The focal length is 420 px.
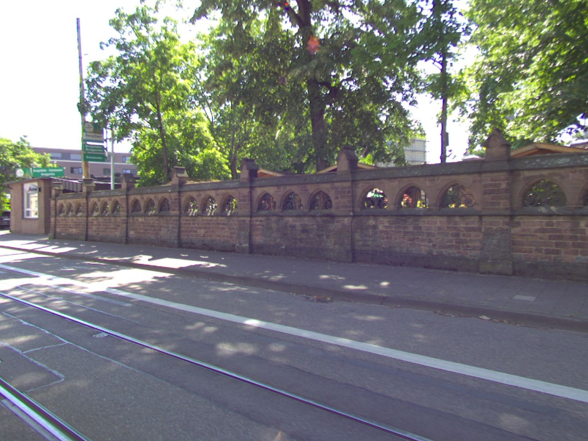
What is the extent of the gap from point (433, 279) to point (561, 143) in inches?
156

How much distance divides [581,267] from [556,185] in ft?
4.96

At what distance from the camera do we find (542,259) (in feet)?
26.6

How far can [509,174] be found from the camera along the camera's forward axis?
27.3 feet

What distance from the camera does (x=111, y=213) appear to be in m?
17.9

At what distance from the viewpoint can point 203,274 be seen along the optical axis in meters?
10.2

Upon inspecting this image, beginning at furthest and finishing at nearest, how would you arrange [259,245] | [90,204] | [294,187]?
[90,204] > [259,245] > [294,187]

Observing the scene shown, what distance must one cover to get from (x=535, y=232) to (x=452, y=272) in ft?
5.50

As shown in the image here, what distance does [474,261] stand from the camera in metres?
8.79

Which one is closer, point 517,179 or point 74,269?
point 517,179

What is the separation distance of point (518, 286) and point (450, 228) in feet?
6.25

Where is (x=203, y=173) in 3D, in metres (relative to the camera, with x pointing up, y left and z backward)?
(2.13, 4.26, -19.69)

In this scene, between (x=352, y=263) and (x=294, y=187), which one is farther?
(x=294, y=187)

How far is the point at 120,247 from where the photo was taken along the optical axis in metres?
16.9

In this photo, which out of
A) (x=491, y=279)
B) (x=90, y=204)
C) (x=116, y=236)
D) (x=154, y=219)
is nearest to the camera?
(x=491, y=279)

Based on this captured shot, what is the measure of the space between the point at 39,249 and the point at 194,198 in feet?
27.5

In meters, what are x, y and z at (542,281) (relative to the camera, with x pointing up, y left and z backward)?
(-1.05, -4.42, -7.79)

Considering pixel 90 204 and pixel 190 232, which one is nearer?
pixel 190 232

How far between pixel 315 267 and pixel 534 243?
461cm

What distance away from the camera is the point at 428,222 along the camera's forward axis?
9.40 meters

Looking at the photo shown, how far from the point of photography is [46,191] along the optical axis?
24578 millimetres

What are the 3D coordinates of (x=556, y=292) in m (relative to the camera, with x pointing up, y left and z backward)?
(-1.12, -4.19, -7.01)

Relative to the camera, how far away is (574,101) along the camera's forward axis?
38.4 feet
